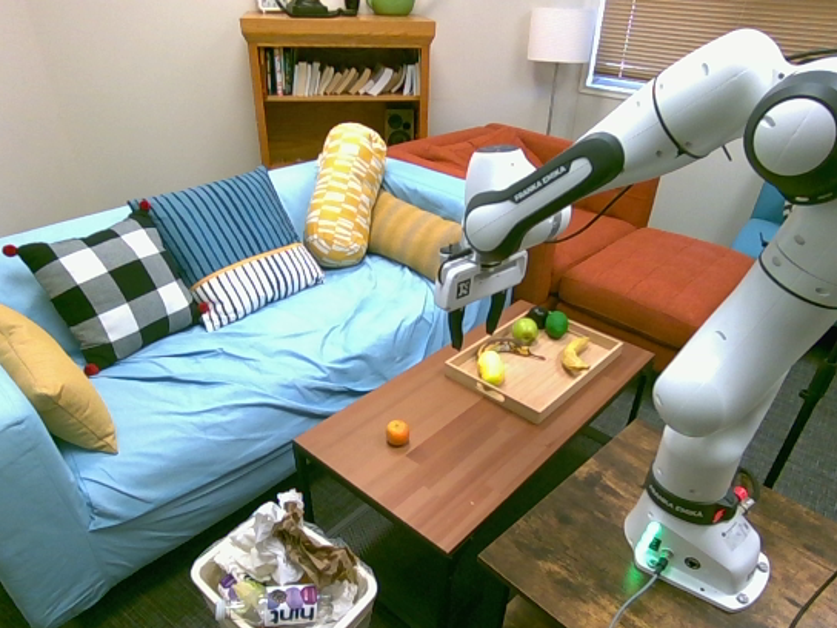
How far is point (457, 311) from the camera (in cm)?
105.8
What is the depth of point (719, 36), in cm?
65.6
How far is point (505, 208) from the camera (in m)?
0.835
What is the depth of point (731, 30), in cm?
65.1
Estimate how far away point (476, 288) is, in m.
1.051
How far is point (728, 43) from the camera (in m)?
0.643
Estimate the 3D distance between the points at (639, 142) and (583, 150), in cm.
6.3
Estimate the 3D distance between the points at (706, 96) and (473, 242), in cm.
34.0
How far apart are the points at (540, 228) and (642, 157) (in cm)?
18.7
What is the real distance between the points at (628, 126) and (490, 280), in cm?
38.6
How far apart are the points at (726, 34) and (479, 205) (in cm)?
34.3
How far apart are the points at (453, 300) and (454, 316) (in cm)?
5.4
